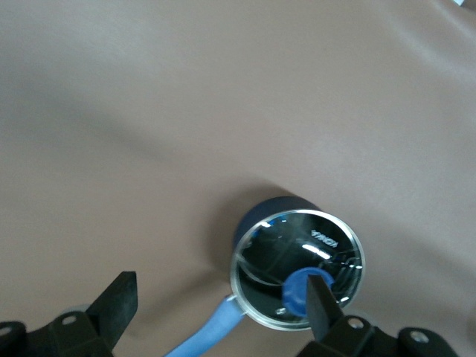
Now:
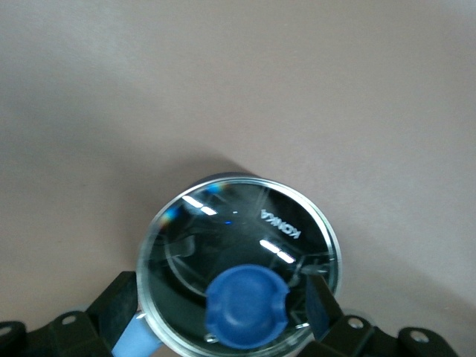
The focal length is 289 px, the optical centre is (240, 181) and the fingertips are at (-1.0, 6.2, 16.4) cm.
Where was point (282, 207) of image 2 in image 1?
[325, 227]
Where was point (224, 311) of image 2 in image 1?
[294, 295]
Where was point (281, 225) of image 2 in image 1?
[325, 239]
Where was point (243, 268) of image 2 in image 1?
[303, 270]
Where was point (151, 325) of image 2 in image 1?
[239, 303]
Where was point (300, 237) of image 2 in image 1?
[337, 246]
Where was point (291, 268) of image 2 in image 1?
[329, 261]
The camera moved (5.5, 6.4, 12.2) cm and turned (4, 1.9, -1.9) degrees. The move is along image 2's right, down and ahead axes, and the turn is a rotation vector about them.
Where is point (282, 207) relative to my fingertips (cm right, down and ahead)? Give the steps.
Same point in image 1: (325, 227)
Lens distortion: small
With the camera's turn undone = (325, 227) rotated by (-4, -1.9, 1.9) degrees = (314, 250)
Shift in y = 250 - 207 = 43 px
Pixels from centre = 250 - 181 = 69 px
Depth = (focal length · move down - pixels from centre · move ahead) / shift = (289 · 6.4 - 69 · 12.2) / 43 = (1849.6 - 841.8) / 43 = 1007.8 / 43 = 23.4 cm
Right of the camera = (x - centre x) · depth / focal length = (282 - 240) · 23.4 / 289 = 3.4 cm
Down from the camera = (y - centre y) · depth / focal length = (207 - 181) · 23.4 / 289 = 2.1 cm
Offset = (right, down, depth) - fingertips = (3.4, 2.1, 23.4) - (-1.0, 6.2, 16.4) = (4.4, -4.1, 7.0) cm
Would the fingertips close on that exact spot? no
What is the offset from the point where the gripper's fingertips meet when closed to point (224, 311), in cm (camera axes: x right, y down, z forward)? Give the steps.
Same point in image 1: (294, 295)
Lens distortion: small
With the camera's turn undone = (294, 295) rotated by (-4, -1.9, 1.9) degrees = (281, 320)
Shift in x = 281 - 224 = 57 px
Pixels from centre = 281 - 240 = 41 px
Depth = (focal length · move right - pixels from centre · move ahead) / shift = (289 · 5.5 - 41 · 12.2) / 57 = (1589.5 - 500.2) / 57 = 1089.3 / 57 = 19.1 cm
Right of the camera = (x - centre x) · depth / focal length = (224 - 240) · 19.1 / 289 = -1.1 cm
Down from the camera = (y - centre y) · depth / focal length = (311 - 181) · 19.1 / 289 = 8.6 cm
Offset = (right, down, depth) - fingertips = (-1.1, 8.6, 19.1) - (-1.0, 6.2, 16.4) = (-0.1, 2.4, 2.7) cm
Would the fingertips close on that exact spot? no
